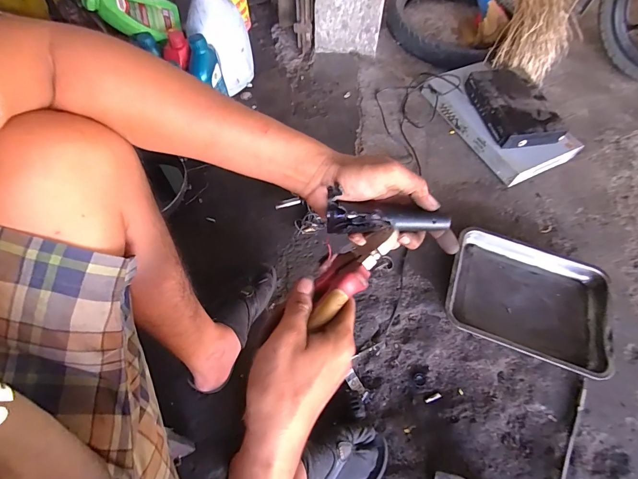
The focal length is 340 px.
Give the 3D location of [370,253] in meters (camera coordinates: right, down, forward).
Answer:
(0.049, 0.014, 0.326)

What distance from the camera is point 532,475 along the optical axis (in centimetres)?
63.3

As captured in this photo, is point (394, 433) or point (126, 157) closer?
point (126, 157)

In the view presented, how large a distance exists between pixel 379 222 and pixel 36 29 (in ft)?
1.114

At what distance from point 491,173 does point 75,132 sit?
979 millimetres

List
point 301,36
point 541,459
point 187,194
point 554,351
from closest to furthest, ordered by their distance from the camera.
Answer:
point 541,459, point 554,351, point 187,194, point 301,36

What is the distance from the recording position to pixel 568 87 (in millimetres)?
1179

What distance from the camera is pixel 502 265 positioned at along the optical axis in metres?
0.828

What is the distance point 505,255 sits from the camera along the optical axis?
0.830 metres

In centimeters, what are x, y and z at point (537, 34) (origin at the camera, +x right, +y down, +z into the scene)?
(63.1, -59.1, 98.5)

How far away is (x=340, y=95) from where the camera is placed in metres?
1.089

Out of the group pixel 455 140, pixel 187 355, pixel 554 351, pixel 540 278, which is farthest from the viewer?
pixel 455 140

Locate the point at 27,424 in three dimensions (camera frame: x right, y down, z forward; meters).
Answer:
(-0.194, 0.123, 0.227)

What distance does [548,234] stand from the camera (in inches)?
34.97

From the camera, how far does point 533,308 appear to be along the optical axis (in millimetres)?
784

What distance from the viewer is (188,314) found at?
1.591ft

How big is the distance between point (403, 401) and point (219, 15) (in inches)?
42.98

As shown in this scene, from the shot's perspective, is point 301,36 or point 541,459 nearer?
point 541,459

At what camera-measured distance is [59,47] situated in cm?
28.5

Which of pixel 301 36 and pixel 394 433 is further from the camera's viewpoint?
pixel 301 36

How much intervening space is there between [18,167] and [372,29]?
3.723ft

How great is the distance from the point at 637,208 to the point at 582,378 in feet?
1.773

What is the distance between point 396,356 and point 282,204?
453 mm
